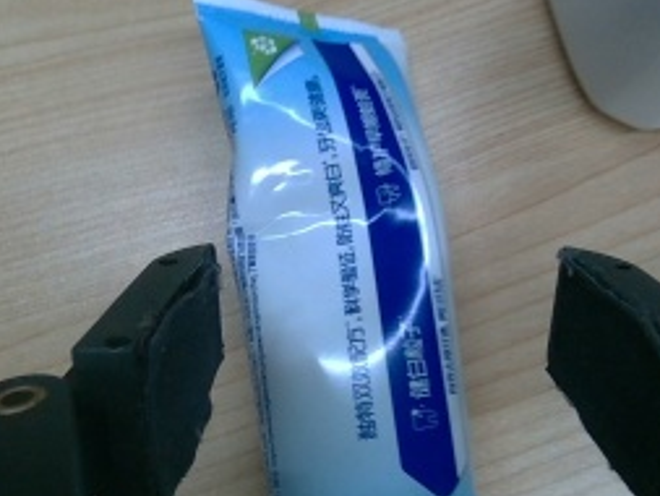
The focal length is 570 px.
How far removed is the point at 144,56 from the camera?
0.163 m

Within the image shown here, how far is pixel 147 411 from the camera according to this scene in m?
0.069

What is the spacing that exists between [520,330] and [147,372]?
100 mm

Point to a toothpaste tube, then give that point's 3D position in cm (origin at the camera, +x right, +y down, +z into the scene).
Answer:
[343,291], at (0.3, 0.9, 11.4)

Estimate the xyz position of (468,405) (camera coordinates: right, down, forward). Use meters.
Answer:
(0.034, 0.038, 0.136)

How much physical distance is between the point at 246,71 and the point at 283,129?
0.053 feet

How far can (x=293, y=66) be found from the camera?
0.129m

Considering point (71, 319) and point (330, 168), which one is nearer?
point (330, 168)

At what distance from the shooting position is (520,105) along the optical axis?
0.506 feet

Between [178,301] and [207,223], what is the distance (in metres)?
0.071

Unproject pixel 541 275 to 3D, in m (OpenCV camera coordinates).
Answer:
(0.054, 0.007, 0.143)

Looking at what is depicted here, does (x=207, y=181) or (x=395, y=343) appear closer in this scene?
(x=395, y=343)

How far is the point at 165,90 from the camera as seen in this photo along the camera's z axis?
160 millimetres

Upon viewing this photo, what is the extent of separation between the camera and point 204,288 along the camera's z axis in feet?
0.289

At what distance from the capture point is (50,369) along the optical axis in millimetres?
142

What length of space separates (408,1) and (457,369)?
10.8 cm

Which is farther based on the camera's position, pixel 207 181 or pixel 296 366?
pixel 207 181

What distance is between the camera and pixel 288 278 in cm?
11.6
